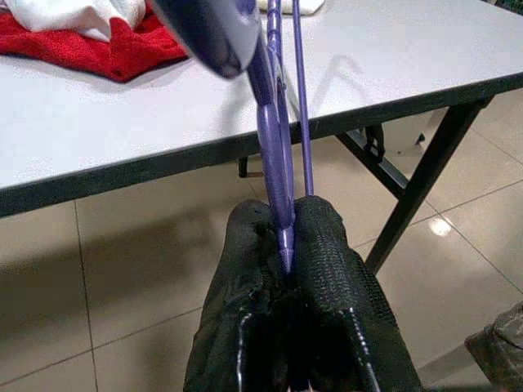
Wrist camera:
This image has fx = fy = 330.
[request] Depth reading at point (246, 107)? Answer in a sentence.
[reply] Judging by eye, point (246, 107) is 19.4 centimeters from the camera.
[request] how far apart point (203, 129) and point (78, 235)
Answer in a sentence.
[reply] distance from point (203, 129) to point (78, 235) is roughly 92.0 centimeters
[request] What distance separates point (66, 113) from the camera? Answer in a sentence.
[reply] The camera is separated from point (66, 113) by 17.5 centimeters.
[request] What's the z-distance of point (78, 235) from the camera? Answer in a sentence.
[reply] Point (78, 235) has a depth from the camera of 93.1 centimeters.
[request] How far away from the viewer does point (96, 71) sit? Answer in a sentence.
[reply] The range from the camera to point (96, 71) is 19.8 centimeters.
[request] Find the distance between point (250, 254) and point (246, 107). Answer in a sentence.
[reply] A straight line from point (250, 254) to point (246, 107) would be 14.2 centimeters long.
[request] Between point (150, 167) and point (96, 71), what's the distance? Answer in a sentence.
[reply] The 3D distance between point (150, 167) and point (96, 71) comes to 8.6 centimeters.
